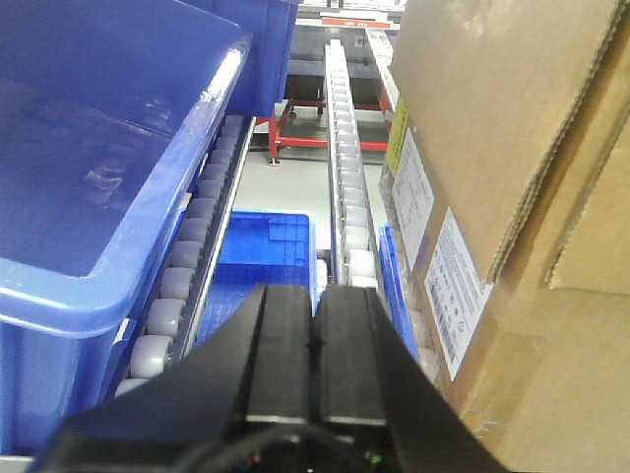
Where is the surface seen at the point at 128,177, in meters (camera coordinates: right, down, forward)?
(-0.190, -0.040, 0.534)

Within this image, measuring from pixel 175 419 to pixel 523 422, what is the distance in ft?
0.736

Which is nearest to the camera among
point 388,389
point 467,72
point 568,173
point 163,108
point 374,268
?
point 388,389

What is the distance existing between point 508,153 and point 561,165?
30 mm

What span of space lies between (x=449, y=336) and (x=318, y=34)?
898 mm

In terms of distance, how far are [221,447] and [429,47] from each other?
32.5cm

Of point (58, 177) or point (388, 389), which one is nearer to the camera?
point (388, 389)

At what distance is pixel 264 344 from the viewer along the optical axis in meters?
0.094

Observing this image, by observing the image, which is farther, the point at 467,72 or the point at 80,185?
the point at 80,185

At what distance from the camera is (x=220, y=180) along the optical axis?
547mm

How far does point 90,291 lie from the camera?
186 mm

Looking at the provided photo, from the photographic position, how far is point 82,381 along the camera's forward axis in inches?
9.86

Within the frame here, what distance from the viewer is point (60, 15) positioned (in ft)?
1.806

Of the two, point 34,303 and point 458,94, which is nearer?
point 34,303

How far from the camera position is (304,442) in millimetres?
74

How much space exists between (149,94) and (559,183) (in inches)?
20.81

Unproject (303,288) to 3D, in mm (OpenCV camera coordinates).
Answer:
(0, 17, 115)

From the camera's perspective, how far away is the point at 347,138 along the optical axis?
659 mm

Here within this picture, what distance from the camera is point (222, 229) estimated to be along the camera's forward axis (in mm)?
504

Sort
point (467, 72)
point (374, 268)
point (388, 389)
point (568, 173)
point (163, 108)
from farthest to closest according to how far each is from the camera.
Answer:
point (163, 108)
point (374, 268)
point (467, 72)
point (568, 173)
point (388, 389)

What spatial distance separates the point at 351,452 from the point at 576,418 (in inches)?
8.44

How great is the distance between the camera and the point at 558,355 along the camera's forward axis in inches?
8.32

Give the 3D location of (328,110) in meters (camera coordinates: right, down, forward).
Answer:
(0.037, -0.157, 0.741)
